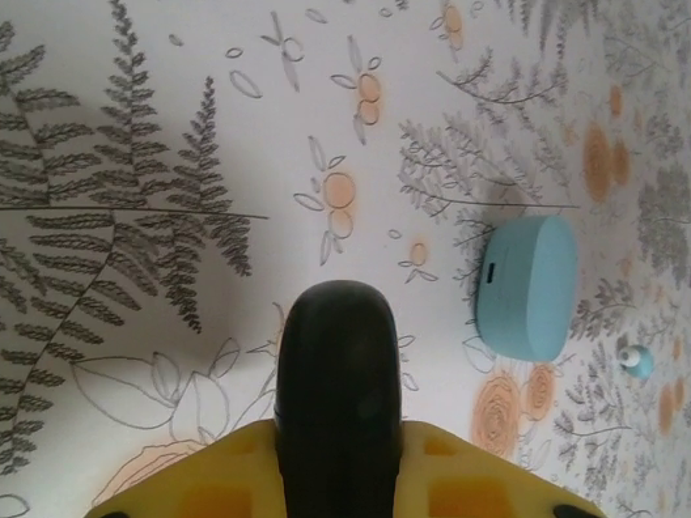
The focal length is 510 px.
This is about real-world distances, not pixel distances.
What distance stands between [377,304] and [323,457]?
0.078ft

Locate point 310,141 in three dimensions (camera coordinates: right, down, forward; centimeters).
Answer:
(-1.0, -3.4, 14.8)

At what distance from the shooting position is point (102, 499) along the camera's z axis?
0.10 metres

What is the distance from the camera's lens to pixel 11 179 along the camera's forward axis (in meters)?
0.09

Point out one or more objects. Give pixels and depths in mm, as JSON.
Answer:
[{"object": "teal charging case", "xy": [526, 287], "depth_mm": 190}, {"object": "black oval charging case", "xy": [339, 421], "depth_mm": 70}]

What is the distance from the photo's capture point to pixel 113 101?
0.11m

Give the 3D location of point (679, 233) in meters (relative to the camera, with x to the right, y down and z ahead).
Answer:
(0.282, -0.021, 0.435)

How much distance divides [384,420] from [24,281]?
0.07 m

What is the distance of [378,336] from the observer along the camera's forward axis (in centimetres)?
7.5

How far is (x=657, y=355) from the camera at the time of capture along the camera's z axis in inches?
15.15

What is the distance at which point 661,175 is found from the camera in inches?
15.74

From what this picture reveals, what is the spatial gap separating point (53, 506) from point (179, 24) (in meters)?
0.11

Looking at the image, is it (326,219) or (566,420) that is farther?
(566,420)

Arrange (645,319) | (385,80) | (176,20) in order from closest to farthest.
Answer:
(176,20) → (385,80) → (645,319)

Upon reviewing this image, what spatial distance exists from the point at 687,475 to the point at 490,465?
48.5 centimetres

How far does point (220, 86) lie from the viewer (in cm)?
12.7

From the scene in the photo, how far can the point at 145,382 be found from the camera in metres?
0.11

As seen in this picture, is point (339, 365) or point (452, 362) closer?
point (339, 365)
